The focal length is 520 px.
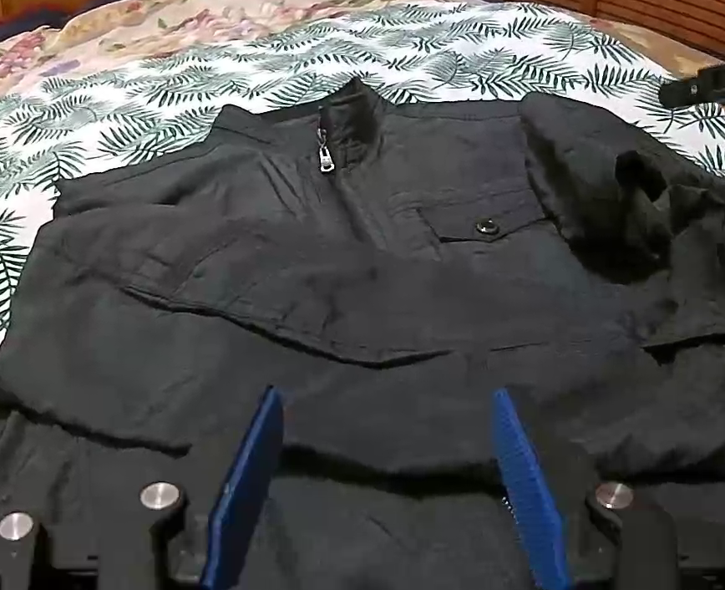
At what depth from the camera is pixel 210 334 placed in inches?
10.70

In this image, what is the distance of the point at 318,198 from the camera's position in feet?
1.301

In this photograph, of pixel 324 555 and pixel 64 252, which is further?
pixel 64 252

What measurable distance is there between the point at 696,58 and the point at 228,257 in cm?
69.8

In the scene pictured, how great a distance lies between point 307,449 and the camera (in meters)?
0.214

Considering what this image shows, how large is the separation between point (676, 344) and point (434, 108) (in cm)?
36.0

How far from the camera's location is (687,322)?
0.248 metres

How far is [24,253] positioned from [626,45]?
784 millimetres

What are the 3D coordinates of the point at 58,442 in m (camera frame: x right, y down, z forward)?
(-0.151, 0.075, 0.216)

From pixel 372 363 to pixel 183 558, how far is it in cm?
19.4

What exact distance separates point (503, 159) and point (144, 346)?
1.064ft

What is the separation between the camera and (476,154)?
17.07 inches

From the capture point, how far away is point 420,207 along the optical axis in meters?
0.381

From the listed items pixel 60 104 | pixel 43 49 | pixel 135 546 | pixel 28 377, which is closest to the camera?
pixel 135 546

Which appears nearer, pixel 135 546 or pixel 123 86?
pixel 135 546

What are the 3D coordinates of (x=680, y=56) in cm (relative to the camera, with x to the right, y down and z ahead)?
(45.6, -34.0, 57.8)

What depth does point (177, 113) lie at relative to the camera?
0.587 metres

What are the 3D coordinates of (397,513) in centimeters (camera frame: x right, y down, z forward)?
(1.3, 8.5, 18.7)

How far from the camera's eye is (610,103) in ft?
1.761

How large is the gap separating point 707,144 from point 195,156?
1.767 ft

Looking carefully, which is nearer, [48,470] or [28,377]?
[48,470]

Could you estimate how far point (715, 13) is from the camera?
65.4cm

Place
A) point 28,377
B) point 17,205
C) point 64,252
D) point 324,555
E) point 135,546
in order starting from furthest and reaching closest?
point 17,205, point 64,252, point 28,377, point 324,555, point 135,546
